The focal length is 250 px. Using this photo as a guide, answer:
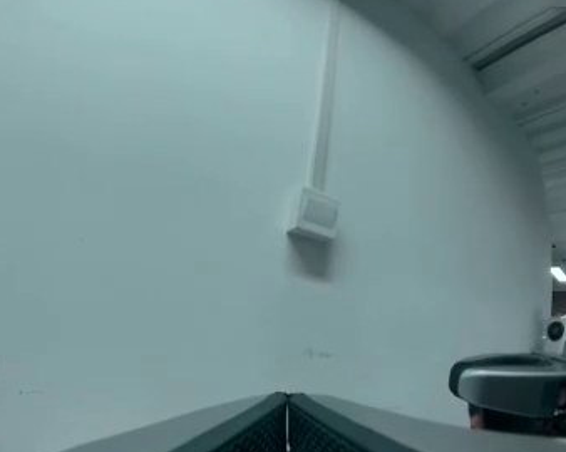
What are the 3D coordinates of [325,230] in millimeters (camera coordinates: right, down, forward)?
(79, 7, 469)

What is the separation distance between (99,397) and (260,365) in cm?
28.3

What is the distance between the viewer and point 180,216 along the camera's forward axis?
0.414 meters

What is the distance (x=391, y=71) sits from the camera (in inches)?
30.35

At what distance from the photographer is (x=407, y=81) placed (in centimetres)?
80.2

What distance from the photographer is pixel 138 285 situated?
36.2 centimetres

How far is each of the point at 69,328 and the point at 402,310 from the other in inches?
27.23

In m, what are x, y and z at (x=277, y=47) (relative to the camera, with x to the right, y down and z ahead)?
(-0.013, -0.452, 0.591)

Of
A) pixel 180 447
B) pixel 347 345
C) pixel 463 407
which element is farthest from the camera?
pixel 463 407

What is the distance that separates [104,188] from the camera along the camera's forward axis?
1.230 feet

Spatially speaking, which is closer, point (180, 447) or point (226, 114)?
point (180, 447)

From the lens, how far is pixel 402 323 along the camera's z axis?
0.560 metres

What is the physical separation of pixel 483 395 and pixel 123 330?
45.1 cm

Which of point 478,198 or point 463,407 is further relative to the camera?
point 478,198

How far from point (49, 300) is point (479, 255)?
3.867ft

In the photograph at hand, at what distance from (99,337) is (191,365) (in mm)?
158

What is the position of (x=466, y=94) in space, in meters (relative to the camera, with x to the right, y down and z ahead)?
(0.865, -0.662, 1.030)

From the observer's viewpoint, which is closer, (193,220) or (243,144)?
(193,220)

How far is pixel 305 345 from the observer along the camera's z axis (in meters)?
0.449

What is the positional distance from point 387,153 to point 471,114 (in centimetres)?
74.8

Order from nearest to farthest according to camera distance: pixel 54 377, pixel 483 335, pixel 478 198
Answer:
pixel 54 377 → pixel 483 335 → pixel 478 198

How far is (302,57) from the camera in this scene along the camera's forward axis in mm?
616

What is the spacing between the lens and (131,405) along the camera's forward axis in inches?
12.03
